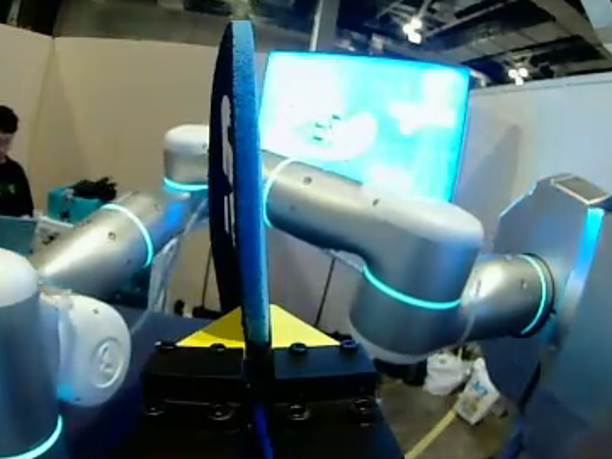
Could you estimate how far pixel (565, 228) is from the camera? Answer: 43.2 centimetres
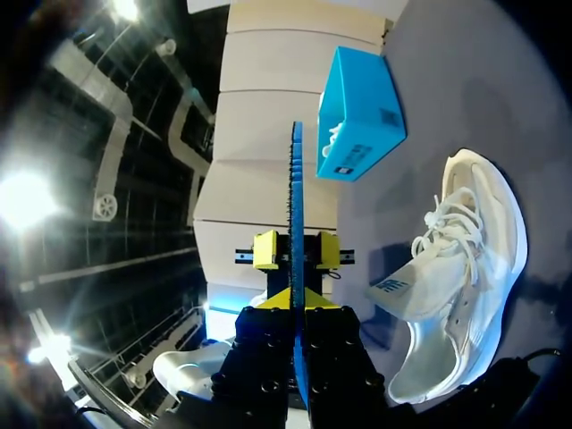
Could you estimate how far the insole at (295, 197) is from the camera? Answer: 10.9 centimetres
